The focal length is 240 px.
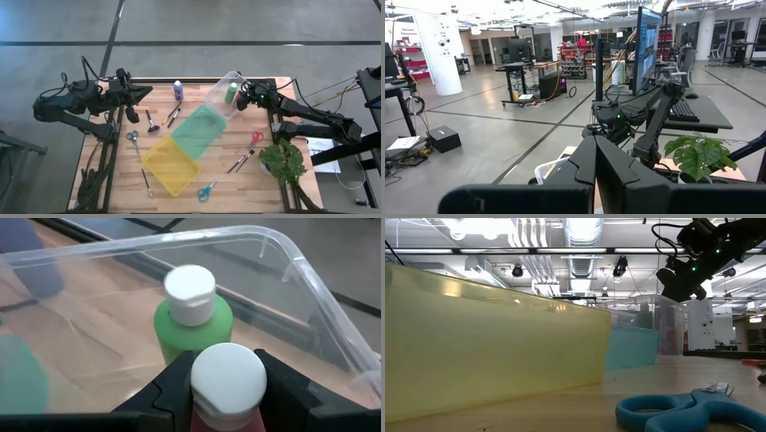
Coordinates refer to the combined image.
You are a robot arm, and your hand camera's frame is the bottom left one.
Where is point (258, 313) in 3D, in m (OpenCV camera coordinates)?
(0.092, -0.017, 0.322)

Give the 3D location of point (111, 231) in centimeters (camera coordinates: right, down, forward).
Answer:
(-66.5, -79.9, 209.2)

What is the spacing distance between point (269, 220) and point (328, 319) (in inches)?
88.96

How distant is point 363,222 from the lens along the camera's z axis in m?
2.004

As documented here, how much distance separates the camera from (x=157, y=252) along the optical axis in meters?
0.191

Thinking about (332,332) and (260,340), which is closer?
(332,332)

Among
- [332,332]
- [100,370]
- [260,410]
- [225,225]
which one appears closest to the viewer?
[260,410]

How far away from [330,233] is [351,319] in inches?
37.10

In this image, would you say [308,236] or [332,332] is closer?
[332,332]

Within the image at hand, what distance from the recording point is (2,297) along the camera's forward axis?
0.196 m

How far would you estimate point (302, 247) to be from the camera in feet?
6.007

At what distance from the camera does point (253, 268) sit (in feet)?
0.655

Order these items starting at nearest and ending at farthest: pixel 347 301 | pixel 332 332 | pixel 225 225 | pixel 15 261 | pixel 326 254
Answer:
pixel 332 332 → pixel 15 261 → pixel 347 301 → pixel 326 254 → pixel 225 225

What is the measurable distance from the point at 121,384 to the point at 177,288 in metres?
0.187

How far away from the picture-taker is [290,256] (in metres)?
0.167

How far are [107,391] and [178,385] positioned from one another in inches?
8.98

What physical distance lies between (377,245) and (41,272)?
7.693 ft

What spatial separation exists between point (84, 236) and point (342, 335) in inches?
18.27

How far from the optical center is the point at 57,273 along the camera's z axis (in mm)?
198

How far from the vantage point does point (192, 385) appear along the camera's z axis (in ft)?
0.282

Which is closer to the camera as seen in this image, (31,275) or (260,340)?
(31,275)

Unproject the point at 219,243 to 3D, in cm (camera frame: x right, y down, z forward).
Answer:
(2.3, -6.5, 19.1)

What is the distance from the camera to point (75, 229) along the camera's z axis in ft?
1.541
